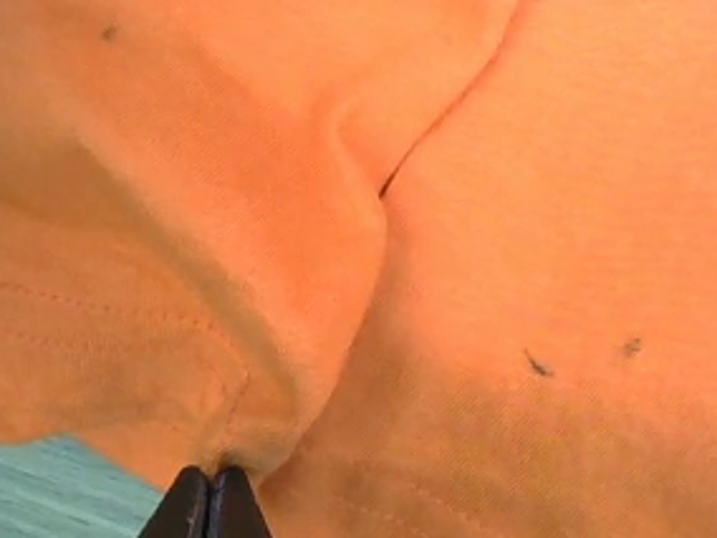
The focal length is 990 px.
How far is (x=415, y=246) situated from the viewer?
0.152m

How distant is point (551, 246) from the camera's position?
152 millimetres

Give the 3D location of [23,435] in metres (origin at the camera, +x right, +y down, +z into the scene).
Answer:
(-0.058, 0.029, 0.164)

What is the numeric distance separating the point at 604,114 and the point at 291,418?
6.3cm

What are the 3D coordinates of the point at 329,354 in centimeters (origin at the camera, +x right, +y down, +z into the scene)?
(-0.4, 1.2, 14.3)

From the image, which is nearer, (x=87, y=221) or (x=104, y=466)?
(x=87, y=221)

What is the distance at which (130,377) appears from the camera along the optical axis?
0.155m

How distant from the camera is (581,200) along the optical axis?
150 mm

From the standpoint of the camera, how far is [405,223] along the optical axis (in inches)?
5.97

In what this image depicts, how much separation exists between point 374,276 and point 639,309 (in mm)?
40

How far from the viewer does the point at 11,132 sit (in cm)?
14.8

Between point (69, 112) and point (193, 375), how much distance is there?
44mm

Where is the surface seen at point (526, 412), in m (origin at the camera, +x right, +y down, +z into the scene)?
(0.026, 0.022, 0.155)

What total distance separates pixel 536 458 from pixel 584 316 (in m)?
0.023

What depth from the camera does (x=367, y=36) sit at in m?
0.149

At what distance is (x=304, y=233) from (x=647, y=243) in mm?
50

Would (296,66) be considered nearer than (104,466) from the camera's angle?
Yes

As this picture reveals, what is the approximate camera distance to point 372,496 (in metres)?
0.163

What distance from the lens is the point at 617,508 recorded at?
0.157 m

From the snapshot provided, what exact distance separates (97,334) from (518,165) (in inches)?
2.72
